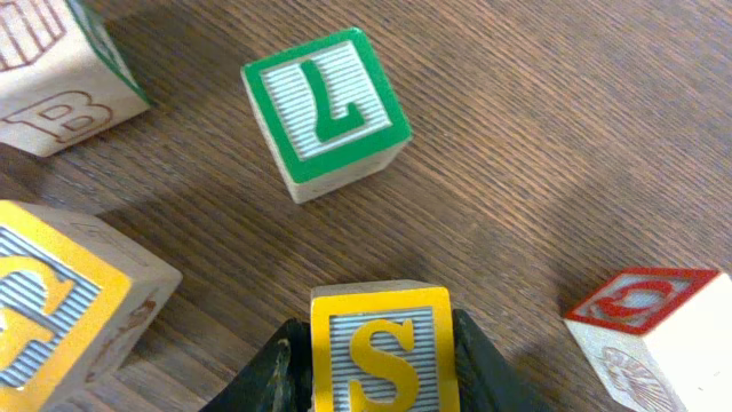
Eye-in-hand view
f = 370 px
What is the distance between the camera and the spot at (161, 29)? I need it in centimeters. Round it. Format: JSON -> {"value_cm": 12}
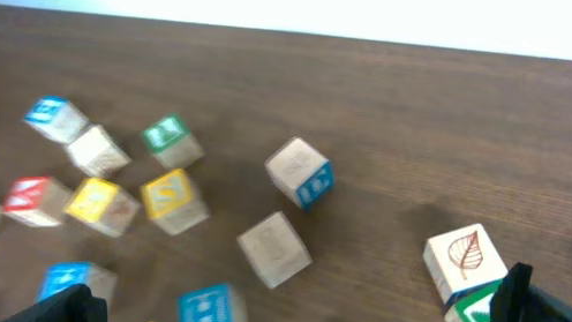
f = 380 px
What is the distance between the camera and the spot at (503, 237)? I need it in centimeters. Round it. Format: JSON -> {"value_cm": 22}
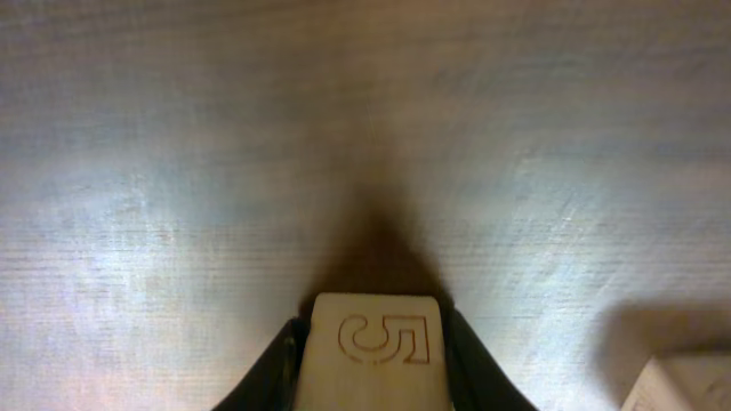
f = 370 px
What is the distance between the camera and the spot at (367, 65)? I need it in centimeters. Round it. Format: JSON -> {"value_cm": 7}
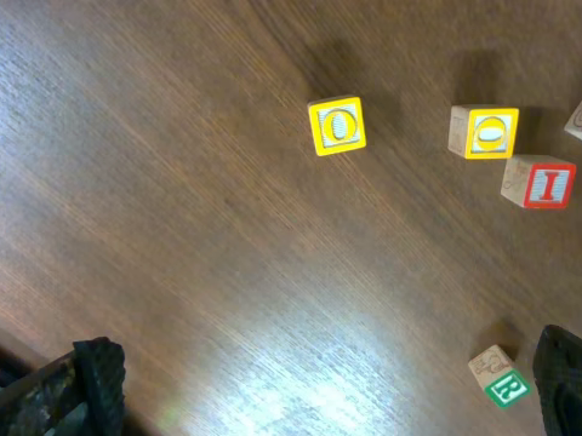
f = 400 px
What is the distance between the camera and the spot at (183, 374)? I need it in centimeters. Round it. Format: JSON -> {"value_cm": 34}
